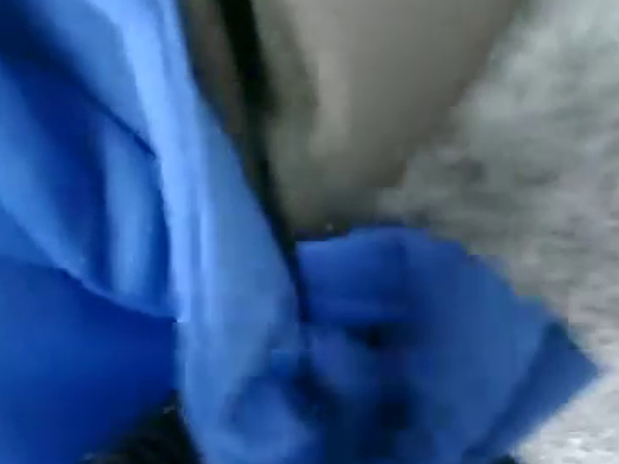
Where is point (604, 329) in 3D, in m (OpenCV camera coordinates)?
(0.047, 0.016, 0.121)

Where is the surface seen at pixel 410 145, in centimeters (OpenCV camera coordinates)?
(1.3, -1.1, 9.9)

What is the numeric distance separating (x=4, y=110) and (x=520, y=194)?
0.067 m

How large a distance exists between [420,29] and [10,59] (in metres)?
0.050

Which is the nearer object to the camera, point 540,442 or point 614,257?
point 614,257

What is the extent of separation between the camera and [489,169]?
10.1 centimetres

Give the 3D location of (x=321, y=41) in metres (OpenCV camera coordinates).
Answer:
(0.001, -0.021, 0.087)

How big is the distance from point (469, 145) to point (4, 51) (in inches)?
2.31

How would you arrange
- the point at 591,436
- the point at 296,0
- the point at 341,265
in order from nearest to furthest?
the point at 296,0 < the point at 341,265 < the point at 591,436

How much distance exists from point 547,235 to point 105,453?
0.069 metres

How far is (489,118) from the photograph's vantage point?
96 millimetres

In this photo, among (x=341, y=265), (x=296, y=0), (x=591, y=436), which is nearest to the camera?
(x=296, y=0)

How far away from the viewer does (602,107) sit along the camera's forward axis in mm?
95

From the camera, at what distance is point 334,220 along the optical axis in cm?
10.4

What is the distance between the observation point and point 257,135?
96 millimetres

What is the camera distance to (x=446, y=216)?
0.346 feet

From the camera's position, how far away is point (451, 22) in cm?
8.6

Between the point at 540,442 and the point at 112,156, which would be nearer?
the point at 112,156

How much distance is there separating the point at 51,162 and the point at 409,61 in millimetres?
47

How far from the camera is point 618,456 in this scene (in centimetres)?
14.5

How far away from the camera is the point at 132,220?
0.346 feet
